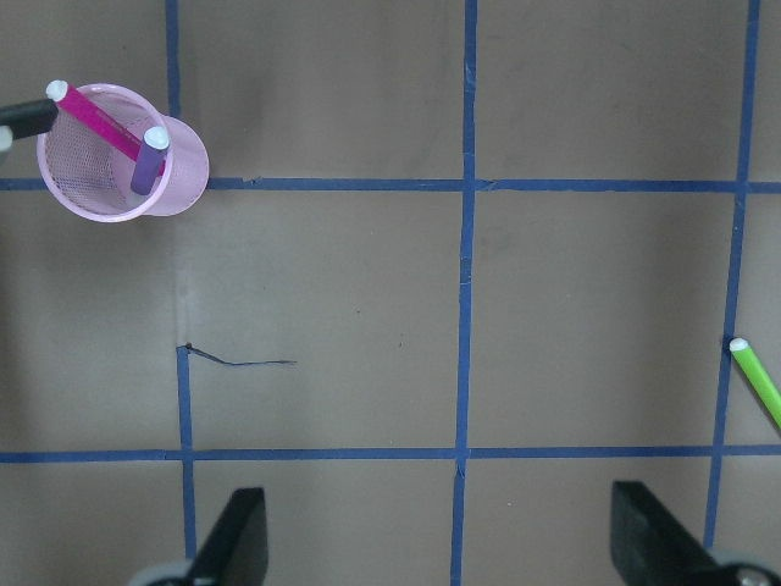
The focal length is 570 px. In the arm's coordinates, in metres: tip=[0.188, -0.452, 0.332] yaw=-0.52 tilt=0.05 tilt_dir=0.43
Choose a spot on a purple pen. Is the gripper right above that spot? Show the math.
Purple pen: pixel (155, 143)
Where the gripper would land: (396, 332)
Offset right in the picture: about -0.154 m
Offset up in the picture: about 0.141 m
Picture right, in the arm's axes = (cos(yaw), sin(yaw)) = (cos(-0.52), sin(-0.52)) = (0.868, -0.497)
Picture up, in the arm's axes = (-sin(yaw), cos(yaw)) = (0.497, 0.868)
Move = offset right * picture right + offset up * picture up = -0.154 * (0.868, -0.497) + 0.141 * (0.497, 0.868) = (-0.064, 0.199) m
Target = tip + move = (0.188, -0.452) + (-0.064, 0.199) = (0.124, -0.253) m
Distance to move = sqrt((-0.064)^2 + 0.199^2) = 0.209 m
Lined up (within 0.02 m)? 0.209 >= 0.02, so no
